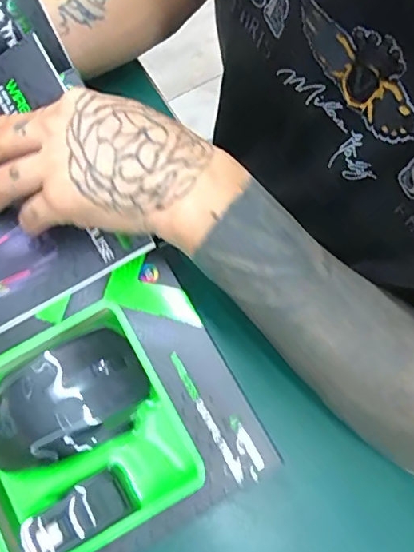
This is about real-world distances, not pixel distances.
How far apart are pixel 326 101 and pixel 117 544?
26.5cm

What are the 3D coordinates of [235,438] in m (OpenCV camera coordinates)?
(0.017, 0.096, 0.283)

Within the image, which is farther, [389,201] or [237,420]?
[237,420]

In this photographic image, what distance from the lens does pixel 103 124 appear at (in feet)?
0.845

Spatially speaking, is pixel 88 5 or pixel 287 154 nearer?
pixel 287 154

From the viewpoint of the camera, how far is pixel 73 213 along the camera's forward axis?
0.858ft

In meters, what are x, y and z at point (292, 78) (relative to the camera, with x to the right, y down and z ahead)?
(0.044, -0.102, 0.256)

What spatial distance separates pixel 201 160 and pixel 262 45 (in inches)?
2.61

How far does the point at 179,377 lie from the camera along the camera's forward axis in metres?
0.296

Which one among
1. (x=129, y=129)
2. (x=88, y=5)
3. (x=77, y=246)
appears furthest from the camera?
(x=88, y=5)

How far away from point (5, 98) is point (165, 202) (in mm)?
149

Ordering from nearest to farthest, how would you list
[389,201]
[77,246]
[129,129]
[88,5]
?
[389,201] < [129,129] < [77,246] < [88,5]

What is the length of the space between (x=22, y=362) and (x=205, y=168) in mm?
171

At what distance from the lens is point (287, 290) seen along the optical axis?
25.9 centimetres

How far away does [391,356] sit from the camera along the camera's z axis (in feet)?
0.842

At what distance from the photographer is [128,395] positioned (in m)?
0.316

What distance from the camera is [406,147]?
0.211m

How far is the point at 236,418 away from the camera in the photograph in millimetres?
288

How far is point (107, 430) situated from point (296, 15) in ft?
0.847

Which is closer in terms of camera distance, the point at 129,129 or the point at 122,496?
the point at 129,129

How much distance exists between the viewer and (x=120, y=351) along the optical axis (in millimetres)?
323

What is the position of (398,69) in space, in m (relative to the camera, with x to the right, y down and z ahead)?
(0.082, -0.088, 0.211)

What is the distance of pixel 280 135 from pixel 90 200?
0.393 ft
